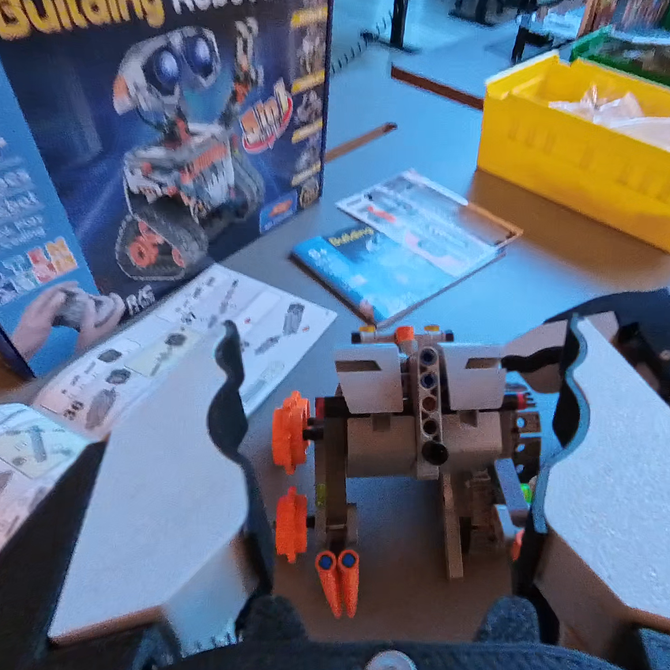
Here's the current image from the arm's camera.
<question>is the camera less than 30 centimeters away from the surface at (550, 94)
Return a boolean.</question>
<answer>False</answer>
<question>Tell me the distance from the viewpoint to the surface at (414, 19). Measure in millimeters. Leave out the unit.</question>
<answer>3935</answer>
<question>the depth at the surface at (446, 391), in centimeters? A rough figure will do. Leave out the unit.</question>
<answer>16</answer>
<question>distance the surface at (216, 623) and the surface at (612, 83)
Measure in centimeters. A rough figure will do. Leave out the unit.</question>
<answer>75</answer>
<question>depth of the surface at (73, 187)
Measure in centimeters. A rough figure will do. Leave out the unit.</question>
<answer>30</answer>
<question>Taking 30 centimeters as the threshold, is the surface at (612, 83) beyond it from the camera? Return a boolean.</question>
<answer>True</answer>
